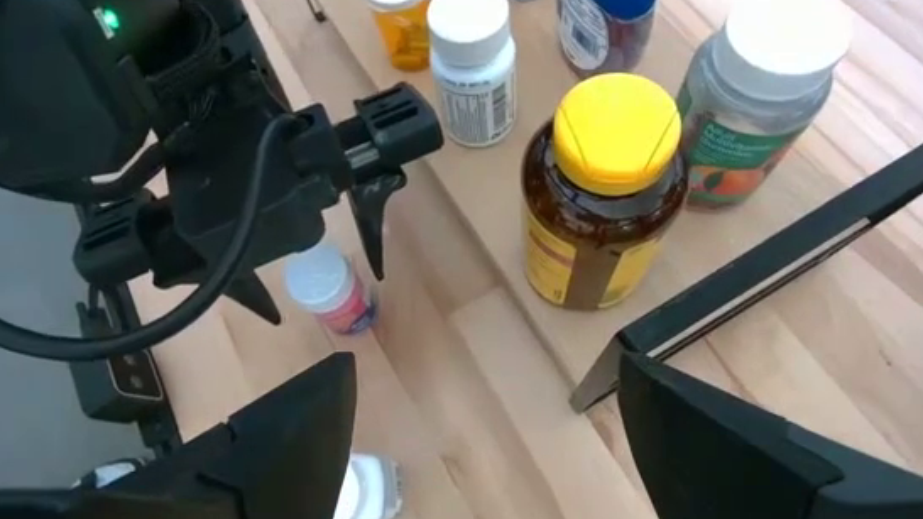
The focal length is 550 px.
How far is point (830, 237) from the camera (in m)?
0.182
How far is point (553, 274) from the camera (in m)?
0.280
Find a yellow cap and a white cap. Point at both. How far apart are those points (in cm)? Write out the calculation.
Yellow cap: at (617, 114), depth: about 20.8 cm
White cap: at (470, 5), depth: about 29.0 cm
Gap across the image: about 9.7 cm
Depth gap = 29.0 - 20.8 = 8.2 cm
Straight-line distance = sqrt(gap across the image^2 + depth gap^2) = sqrt(9.7^2 + 8.2^2) = 12.7 cm
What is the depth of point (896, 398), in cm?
32.4
